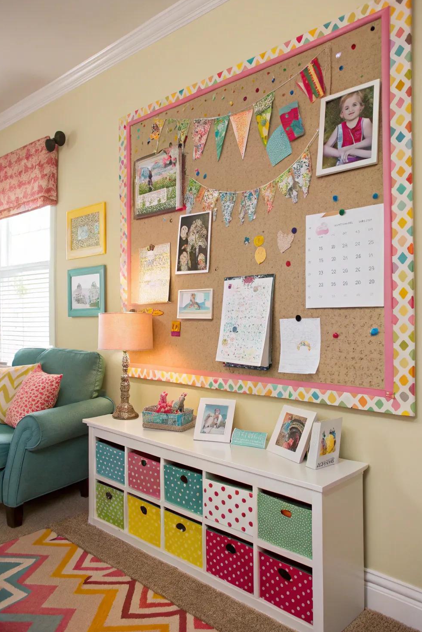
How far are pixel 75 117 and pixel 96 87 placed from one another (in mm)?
281

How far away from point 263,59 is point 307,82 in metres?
0.29

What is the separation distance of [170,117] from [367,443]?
192cm

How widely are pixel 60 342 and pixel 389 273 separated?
2.44 meters

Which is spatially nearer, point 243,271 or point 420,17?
point 420,17

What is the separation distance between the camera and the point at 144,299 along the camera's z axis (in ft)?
8.68

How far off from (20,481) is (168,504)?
851 mm

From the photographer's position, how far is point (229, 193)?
2.22 meters

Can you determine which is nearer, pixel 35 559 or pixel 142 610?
pixel 142 610

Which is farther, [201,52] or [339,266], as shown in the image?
[201,52]

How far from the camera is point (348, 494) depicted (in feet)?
5.46

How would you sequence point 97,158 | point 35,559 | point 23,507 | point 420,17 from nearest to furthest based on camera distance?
point 420,17 → point 35,559 → point 23,507 → point 97,158

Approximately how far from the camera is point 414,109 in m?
1.66

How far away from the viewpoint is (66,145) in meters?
3.30

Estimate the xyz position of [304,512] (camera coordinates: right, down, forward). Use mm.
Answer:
(315, 657, 1558)

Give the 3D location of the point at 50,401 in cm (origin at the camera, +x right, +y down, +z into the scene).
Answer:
(-93, 50, 268)

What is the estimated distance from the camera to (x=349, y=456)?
1821mm

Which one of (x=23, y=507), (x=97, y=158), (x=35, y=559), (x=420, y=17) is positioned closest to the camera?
(x=420, y=17)

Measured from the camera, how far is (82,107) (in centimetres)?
316

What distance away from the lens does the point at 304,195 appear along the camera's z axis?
1.95 metres

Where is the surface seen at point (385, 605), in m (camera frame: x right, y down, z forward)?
(0.64, 1.06, 1.70)

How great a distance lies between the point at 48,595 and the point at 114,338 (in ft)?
3.76

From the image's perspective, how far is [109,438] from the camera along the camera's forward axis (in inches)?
91.5
